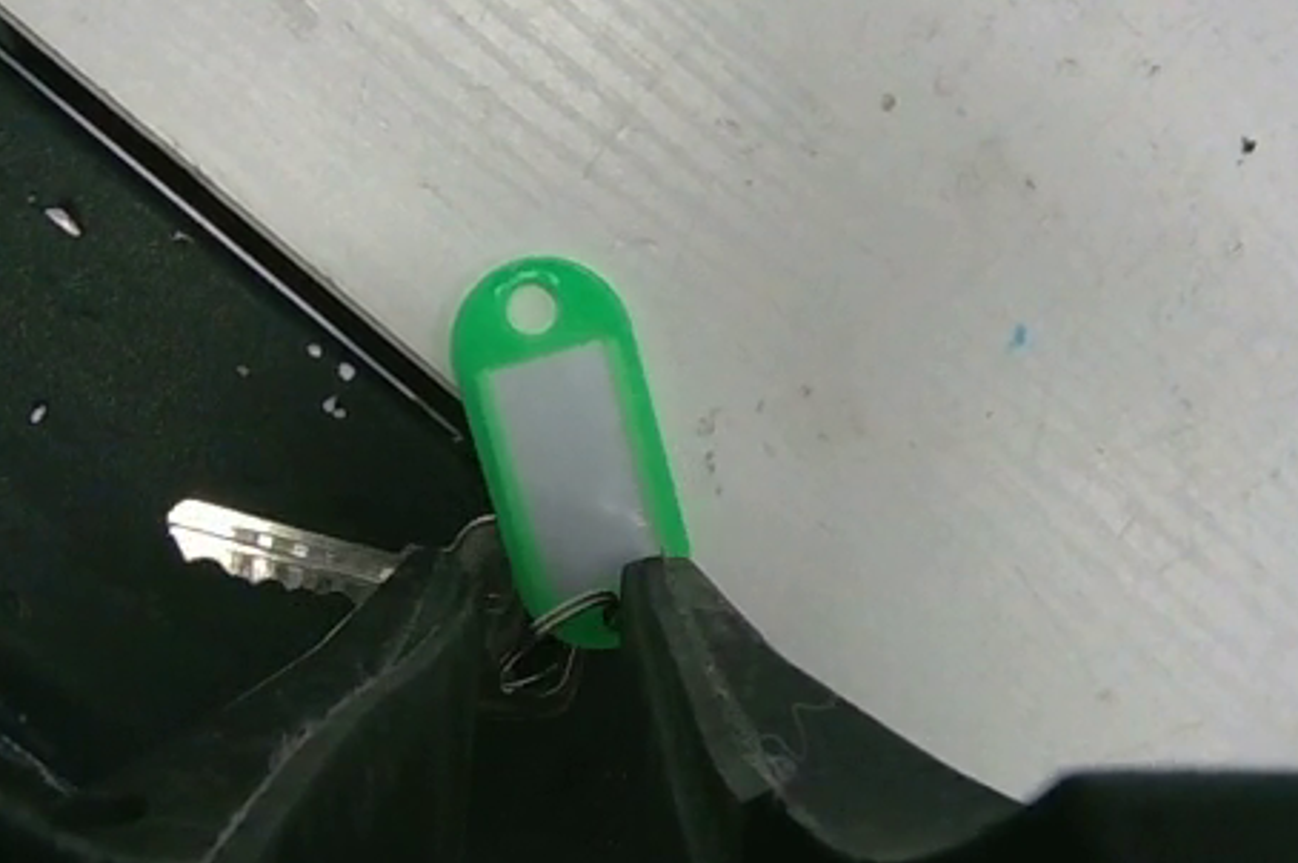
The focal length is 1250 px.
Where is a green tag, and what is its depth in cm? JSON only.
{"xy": [550, 375], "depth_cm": 14.8}
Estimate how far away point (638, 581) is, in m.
0.126
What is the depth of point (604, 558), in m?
0.150
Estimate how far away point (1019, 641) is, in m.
0.165
